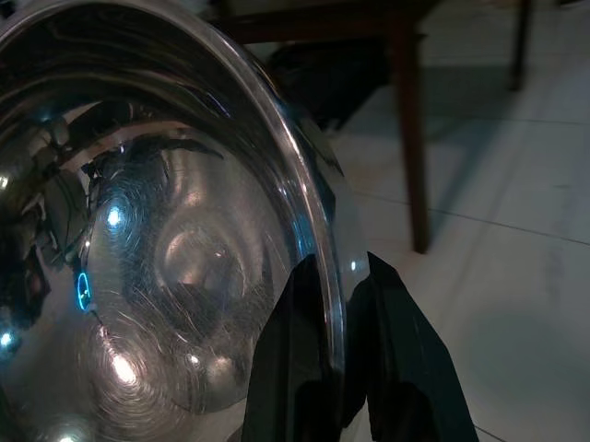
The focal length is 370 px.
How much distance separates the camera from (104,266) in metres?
0.15

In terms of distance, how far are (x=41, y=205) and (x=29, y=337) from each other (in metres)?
0.05

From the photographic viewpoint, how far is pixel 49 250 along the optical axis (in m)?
0.16

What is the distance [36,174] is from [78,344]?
0.07m

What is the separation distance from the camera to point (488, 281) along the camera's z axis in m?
0.92

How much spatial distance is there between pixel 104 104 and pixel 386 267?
0.12m

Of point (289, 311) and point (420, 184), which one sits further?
point (420, 184)

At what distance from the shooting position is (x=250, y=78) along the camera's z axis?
0.248ft

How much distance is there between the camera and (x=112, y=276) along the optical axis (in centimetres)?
14.6

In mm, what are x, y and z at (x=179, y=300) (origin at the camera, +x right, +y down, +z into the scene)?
(-40, 29, 131)

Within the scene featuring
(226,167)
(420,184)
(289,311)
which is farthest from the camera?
(420,184)

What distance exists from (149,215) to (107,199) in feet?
0.07

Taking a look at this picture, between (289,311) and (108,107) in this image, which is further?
(108,107)

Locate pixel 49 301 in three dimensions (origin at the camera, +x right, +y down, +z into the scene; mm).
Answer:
(-101, 35, 156)

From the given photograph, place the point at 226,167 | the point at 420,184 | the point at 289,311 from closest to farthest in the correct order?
the point at 289,311 → the point at 226,167 → the point at 420,184

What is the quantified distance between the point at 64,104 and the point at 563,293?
3.344ft

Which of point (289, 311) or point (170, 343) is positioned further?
point (170, 343)

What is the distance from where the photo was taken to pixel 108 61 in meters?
0.12

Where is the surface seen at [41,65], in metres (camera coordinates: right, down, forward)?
(-0.085, -0.051, 0.128)

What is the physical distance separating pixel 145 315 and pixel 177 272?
2.3 centimetres

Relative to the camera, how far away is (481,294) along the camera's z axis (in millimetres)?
906

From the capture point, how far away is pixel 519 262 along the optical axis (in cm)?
93.3

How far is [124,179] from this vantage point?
14.4 centimetres
